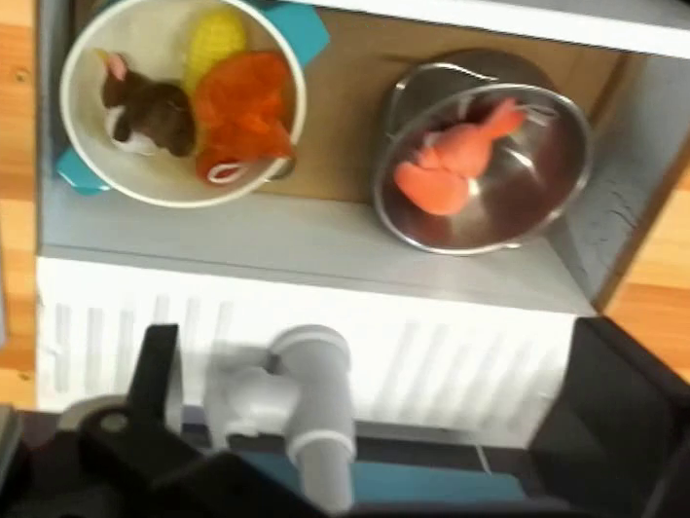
please estimate depth for the pink toy at (442, 181)
Use centimetres.
Answer: about 44.2 centimeters
Distance, the sink at (219, 238) to the metal pot at (543, 162)? Use centimetres.
Answer: about 19.7 centimeters
I'd like to know how much farther the metal pot at (543, 162) is than the surface at (450, 14) from where the camera is. Use centimetres.
Answer: about 10.5 centimeters
What's the z-distance of the grey faucet at (309, 375) from the camera? Use centimetres.
Answer: about 40.0 centimeters
how far is the surface at (646, 231) from the grey faucet at (309, 375) in real life
Use centimetres.
Answer: about 19.8 centimeters
